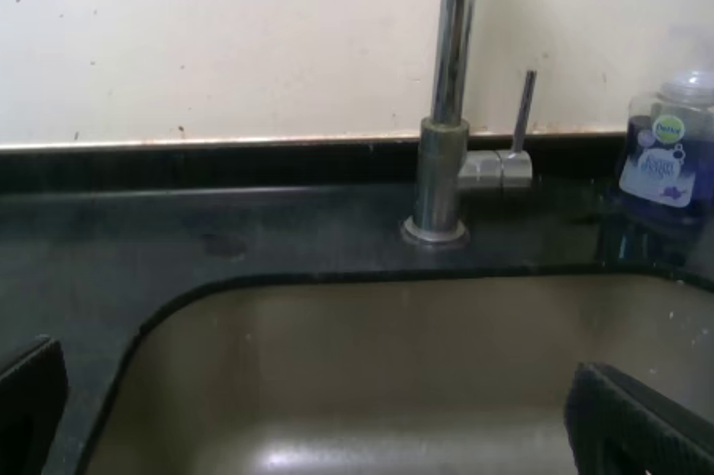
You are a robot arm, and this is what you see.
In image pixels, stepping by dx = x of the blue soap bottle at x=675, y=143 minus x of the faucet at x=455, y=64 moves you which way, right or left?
right
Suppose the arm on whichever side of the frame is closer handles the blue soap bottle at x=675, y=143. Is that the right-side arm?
yes
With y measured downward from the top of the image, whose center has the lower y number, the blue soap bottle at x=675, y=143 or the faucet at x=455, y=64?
the faucet
